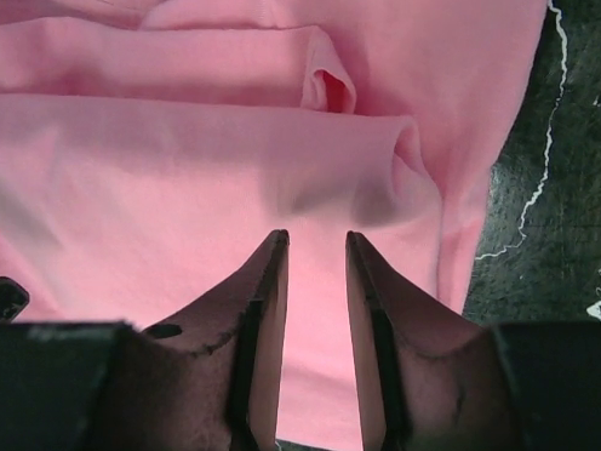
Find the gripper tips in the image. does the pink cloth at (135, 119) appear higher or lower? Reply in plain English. The pink cloth at (135, 119) is higher in the image.
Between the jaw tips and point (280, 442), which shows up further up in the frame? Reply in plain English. In the frame, the jaw tips appear further up.
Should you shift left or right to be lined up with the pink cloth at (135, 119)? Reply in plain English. Looks like left.
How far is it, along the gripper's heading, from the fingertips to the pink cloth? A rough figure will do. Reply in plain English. Around 4 cm to go.
